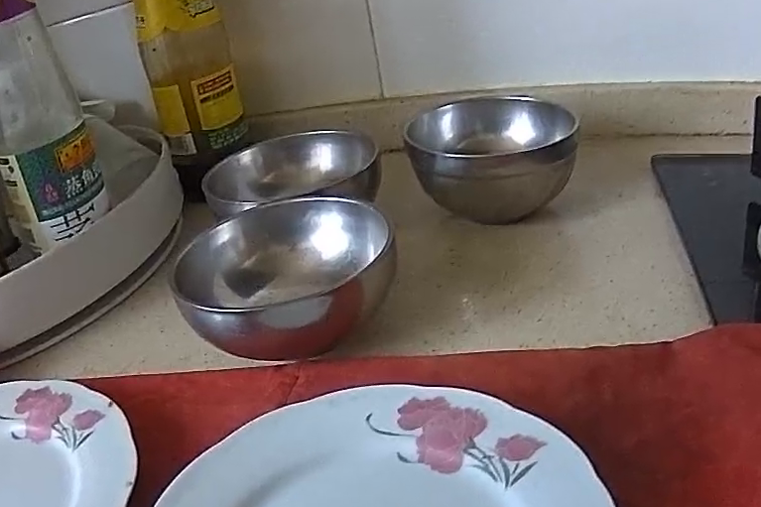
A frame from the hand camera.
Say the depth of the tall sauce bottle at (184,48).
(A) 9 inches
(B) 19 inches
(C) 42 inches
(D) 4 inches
B
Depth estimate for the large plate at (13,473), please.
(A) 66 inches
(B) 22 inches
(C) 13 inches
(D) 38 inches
C
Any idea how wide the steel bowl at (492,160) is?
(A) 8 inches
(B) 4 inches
B
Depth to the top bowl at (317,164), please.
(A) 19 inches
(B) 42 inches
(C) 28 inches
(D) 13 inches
A
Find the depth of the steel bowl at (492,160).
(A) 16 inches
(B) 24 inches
A
